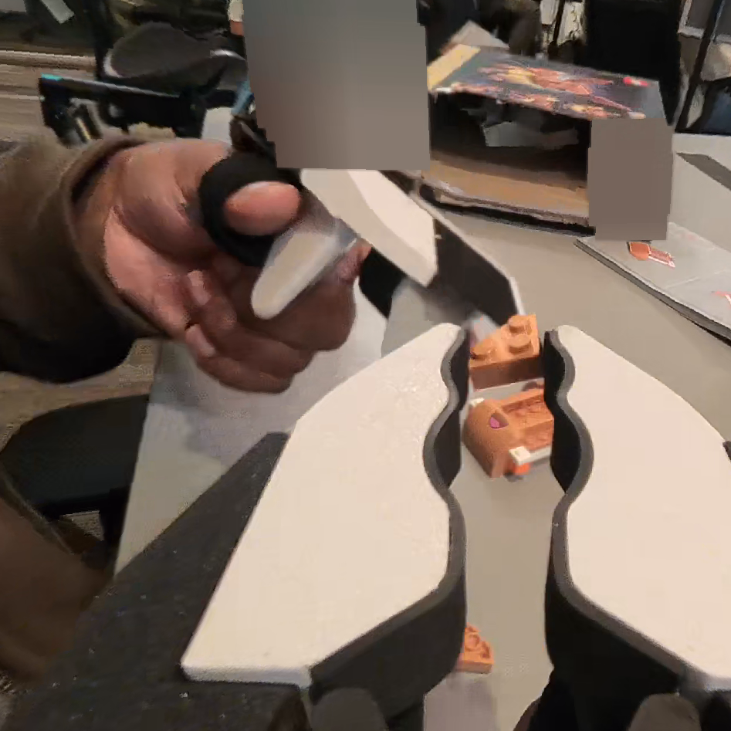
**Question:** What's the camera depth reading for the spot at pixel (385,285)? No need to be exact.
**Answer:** The spot at pixel (385,285) sits 10 inches from the camera.

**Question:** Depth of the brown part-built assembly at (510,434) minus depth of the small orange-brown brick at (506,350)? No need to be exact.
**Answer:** The extra depth of the brown part-built assembly at (510,434) over the small orange-brown brick at (506,350) is 6 inches.

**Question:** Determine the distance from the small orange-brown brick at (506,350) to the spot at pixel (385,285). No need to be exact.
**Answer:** The segment joining the small orange-brown brick at (506,350) and the spot at pixel (385,285) has a length of 5 inches.

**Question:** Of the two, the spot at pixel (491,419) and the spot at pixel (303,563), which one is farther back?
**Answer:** Between the spot at pixel (303,563) and the spot at pixel (491,419), the one that lies farther from the camera is the spot at pixel (491,419).

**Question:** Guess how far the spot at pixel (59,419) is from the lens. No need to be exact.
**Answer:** The camera's distance to the spot at pixel (59,419) comes out to 19 inches.

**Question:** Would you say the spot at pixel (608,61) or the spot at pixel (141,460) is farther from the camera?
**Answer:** Given the spot at pixel (608,61) and the spot at pixel (141,460), the farther one from the lens is the spot at pixel (608,61).

